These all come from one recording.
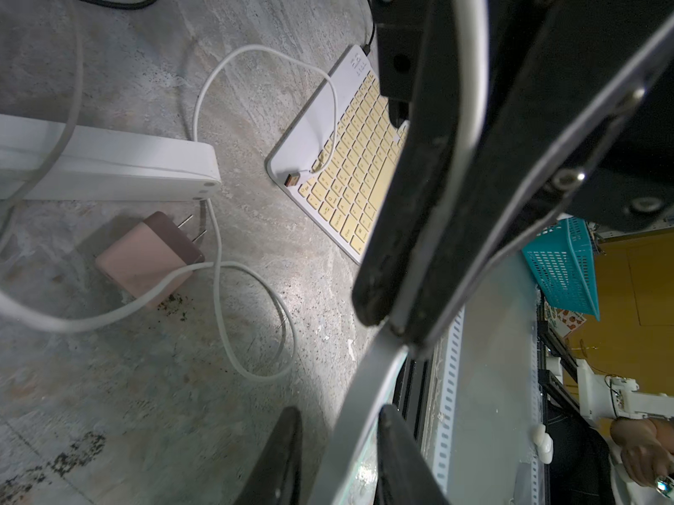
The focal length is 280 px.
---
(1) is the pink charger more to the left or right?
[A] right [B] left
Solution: B
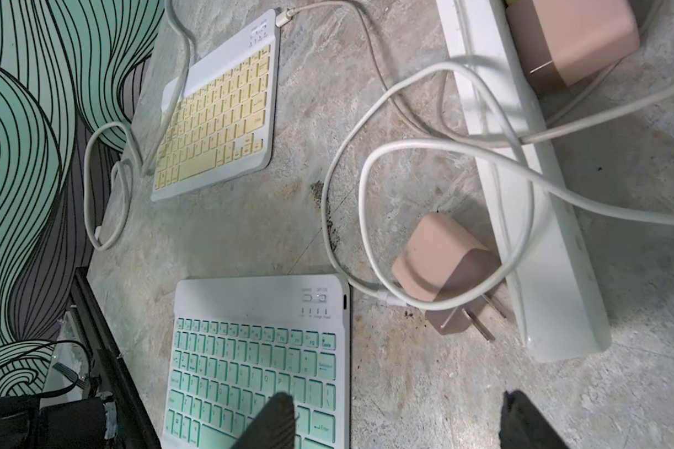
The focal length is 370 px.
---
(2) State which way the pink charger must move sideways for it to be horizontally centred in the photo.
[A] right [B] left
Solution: B
